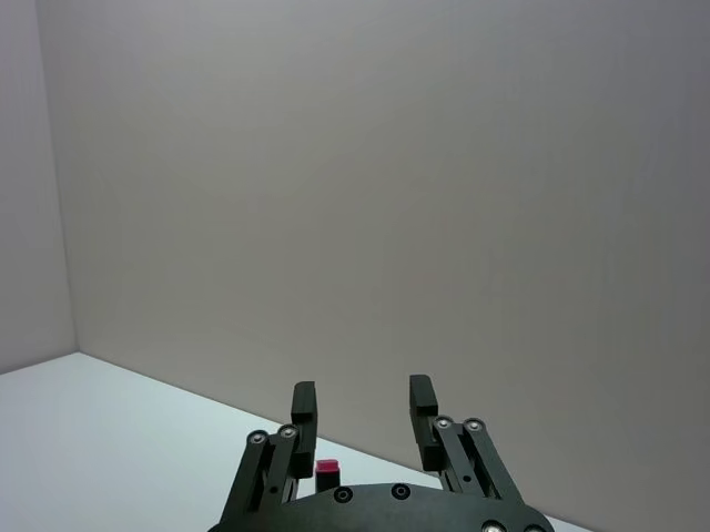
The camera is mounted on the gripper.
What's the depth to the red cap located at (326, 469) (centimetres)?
It's about 23.7 cm away.
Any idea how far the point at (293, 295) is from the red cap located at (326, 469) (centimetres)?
The distance is about 31.5 cm.
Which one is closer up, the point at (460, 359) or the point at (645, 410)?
The point at (645, 410) is nearer the lens.
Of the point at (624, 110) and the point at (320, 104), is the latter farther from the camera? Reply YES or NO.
YES
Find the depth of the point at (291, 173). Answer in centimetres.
49.9 cm, roughly.
